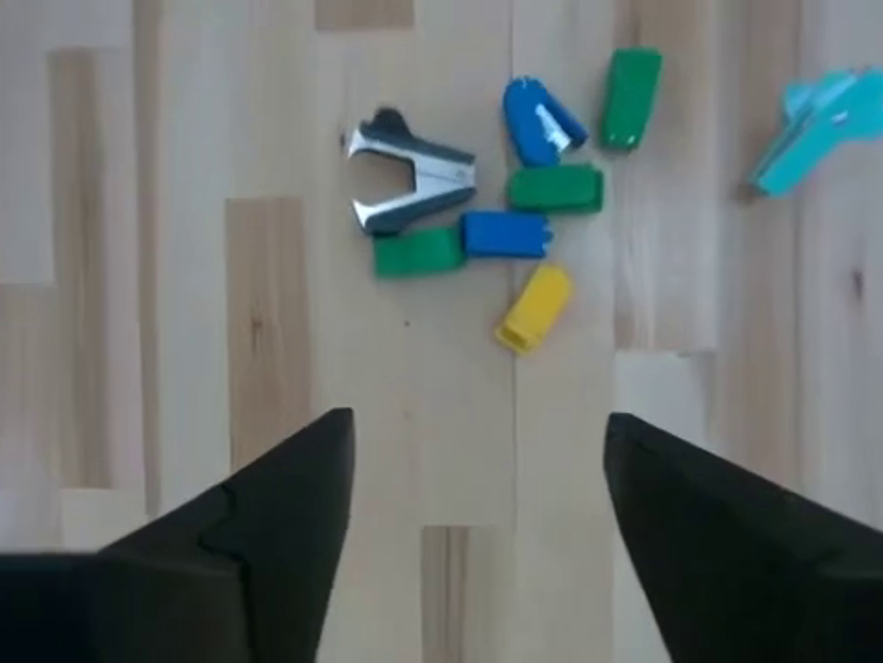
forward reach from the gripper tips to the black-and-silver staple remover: 17 centimetres
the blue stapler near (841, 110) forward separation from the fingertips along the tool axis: 14 centimetres
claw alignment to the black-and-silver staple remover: left 0 centimetres, up 3 centimetres
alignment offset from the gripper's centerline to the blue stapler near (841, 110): right 14 centimetres, up 5 centimetres
